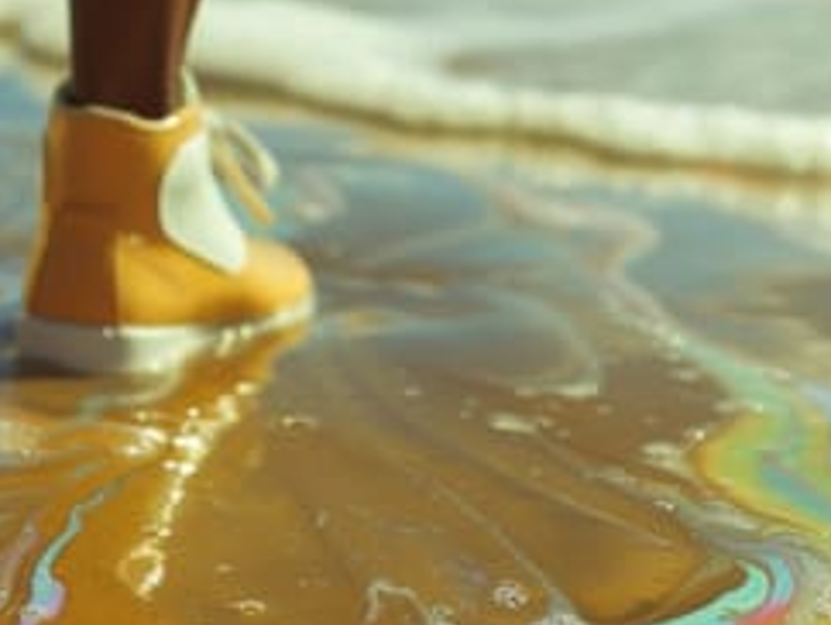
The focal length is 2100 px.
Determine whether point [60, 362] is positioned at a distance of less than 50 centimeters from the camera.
no
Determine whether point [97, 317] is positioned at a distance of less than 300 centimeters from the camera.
yes
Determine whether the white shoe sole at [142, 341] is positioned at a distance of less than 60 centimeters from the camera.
no
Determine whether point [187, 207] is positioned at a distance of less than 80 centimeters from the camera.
no
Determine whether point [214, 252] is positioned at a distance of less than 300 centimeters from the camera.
yes
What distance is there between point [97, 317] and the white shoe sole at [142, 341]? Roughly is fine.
3 centimeters
